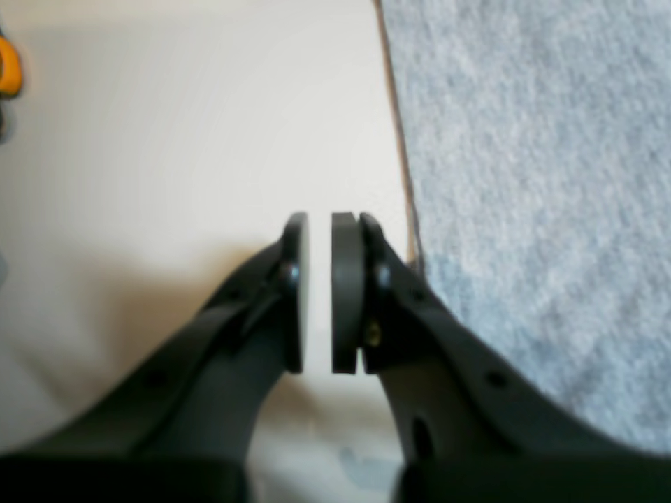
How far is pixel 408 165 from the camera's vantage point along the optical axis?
0.533 feet

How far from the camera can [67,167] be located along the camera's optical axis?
277 mm

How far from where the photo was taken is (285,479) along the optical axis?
0.190 m

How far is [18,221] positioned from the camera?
307mm

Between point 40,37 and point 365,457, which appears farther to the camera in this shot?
point 40,37

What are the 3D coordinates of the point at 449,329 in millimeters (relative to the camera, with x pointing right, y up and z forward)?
(22, -15, 75)

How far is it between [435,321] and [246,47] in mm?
187

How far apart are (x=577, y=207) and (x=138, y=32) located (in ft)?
0.880

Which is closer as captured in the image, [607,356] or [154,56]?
[607,356]

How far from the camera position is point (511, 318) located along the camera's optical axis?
5.76 inches

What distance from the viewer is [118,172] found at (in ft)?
0.823

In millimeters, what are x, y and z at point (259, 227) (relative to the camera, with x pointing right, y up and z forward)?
(-40, 13, 198)

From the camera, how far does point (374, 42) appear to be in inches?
6.66

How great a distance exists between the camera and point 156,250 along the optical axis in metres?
0.234

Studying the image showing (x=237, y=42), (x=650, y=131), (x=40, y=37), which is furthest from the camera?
(x=40, y=37)

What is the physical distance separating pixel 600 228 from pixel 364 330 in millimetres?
97

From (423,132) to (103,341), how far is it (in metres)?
0.248

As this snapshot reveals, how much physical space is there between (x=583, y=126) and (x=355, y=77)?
0.094 meters

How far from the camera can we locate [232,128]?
20.6 centimetres

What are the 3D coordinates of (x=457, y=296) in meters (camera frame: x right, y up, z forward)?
(0.049, -0.018, 0.154)

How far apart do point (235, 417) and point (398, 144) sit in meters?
0.129

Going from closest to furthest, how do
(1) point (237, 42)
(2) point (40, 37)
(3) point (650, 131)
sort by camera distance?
(3) point (650, 131), (1) point (237, 42), (2) point (40, 37)
